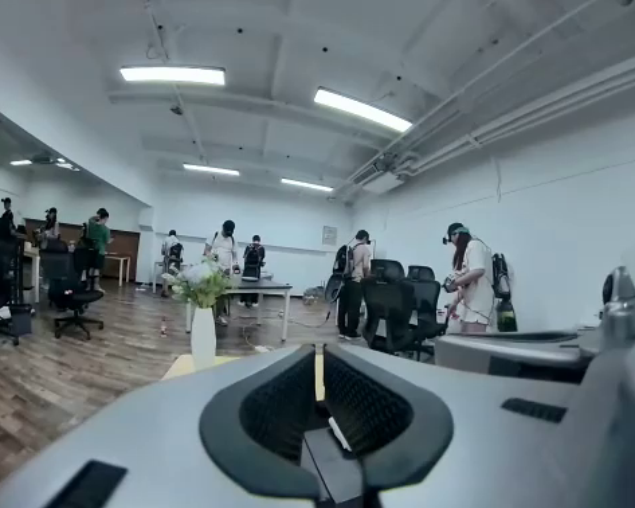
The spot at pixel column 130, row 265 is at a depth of 14 ft.
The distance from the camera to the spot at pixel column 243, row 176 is 15 ft.
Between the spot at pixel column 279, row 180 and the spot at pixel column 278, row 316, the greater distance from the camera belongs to the spot at pixel column 279, row 180.
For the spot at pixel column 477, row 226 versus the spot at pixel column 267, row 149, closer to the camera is the spot at pixel column 477, row 226.
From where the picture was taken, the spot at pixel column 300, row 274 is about 18 ft away.
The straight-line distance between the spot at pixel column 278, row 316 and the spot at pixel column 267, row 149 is 11 ft.
